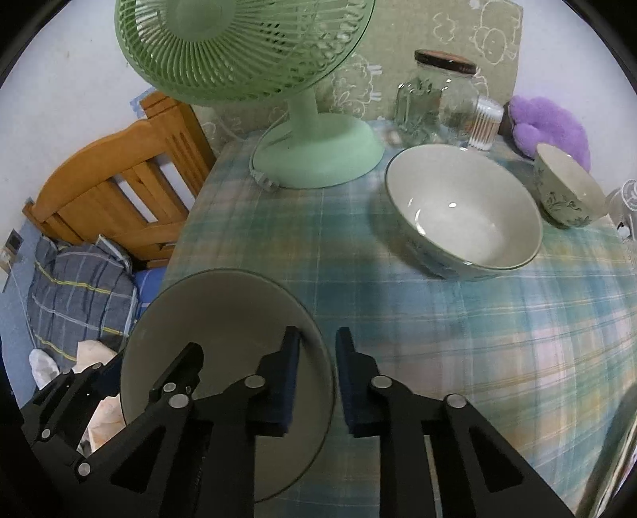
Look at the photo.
What's the depth to the large bowl seen at <466, 215>?
A: 41.9 cm
B: 27.9 cm
C: 18.6 cm
C
Work out how far the spot at pixel <440, 377> is from the camera's viewpoint.
A: 51.8 cm
B: 27.5 cm
C: 7.8 cm
D: 14.6 cm
D
What is the distance between the camera and the plaid counter seen at <438, 318>?
A: 16.8 cm
B: 10.5 cm
A
How far away from the viewer does the spot at pixel <373, 187> sit?
A: 24.7 cm
B: 50.8 cm
C: 12.0 cm
D: 5.8 cm
A
